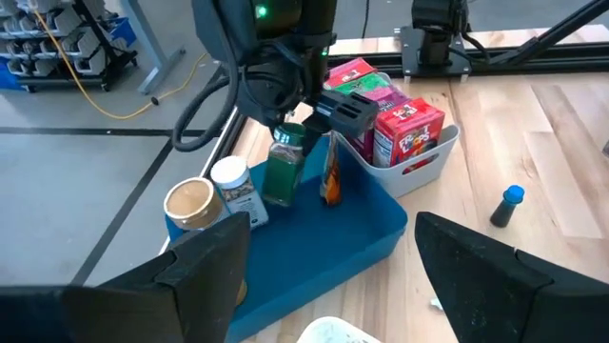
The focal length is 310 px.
Along the approach axis only, how far from the fingertips to the small jar @ (x=286, y=157) in inches? Leave out the unit.
Answer:
10.6
Compute the lateral displacement of the small jar @ (x=286, y=157) from the center of the fingertips. Answer in inches. Leave out the unit. Count right as positive.
Answer:
-1.4
